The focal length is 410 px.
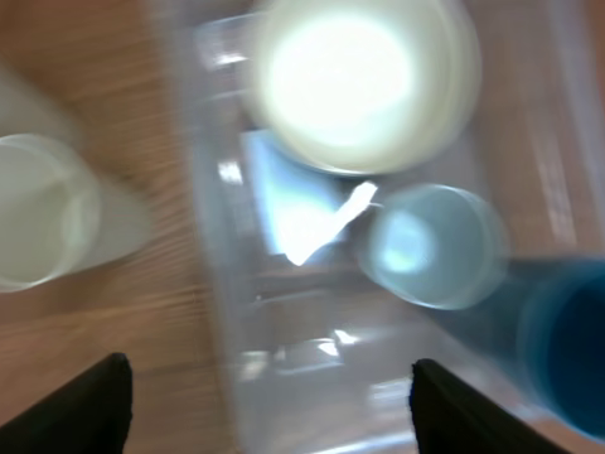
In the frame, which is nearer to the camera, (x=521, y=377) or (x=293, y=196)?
(x=521, y=377)

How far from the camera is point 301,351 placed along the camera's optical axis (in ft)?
1.33

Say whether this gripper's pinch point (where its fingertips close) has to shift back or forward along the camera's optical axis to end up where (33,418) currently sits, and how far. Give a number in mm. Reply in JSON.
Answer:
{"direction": "back", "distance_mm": 34}

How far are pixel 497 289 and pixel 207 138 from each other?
287 millimetres

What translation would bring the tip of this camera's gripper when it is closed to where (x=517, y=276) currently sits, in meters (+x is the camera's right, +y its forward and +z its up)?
(0.143, 0.172, 0.003)

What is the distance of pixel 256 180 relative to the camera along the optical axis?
0.40m

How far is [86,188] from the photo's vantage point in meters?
0.26

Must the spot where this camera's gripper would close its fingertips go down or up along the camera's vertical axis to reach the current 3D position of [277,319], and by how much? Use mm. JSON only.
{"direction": "down", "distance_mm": 57}

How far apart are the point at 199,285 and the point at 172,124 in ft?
0.54

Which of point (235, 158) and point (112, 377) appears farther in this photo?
point (235, 158)

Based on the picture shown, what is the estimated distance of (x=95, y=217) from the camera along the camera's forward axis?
0.25m

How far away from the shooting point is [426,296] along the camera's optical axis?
285 mm

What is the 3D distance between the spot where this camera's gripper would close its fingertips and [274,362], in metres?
0.33

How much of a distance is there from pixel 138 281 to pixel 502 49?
431 millimetres

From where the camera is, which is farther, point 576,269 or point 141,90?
point 141,90

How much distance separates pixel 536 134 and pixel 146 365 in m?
0.45

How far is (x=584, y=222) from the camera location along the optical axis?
42.3 cm

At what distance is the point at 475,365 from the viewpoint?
41.4 cm

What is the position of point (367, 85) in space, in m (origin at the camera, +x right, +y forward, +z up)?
(0.059, 0.378, 0.129)

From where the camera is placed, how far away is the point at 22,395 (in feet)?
1.27

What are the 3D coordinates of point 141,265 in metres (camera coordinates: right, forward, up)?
(-0.160, 0.397, -0.038)

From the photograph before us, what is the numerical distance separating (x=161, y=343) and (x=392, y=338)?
0.23m

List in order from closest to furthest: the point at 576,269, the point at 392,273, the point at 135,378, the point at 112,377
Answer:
the point at 112,377 → the point at 576,269 → the point at 392,273 → the point at 135,378

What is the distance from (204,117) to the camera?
1.324 ft

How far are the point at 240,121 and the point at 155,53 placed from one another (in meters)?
0.11

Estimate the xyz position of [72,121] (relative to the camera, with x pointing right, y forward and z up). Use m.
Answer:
(-0.232, 0.396, 0.106)

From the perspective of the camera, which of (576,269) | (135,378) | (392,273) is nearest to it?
(576,269)
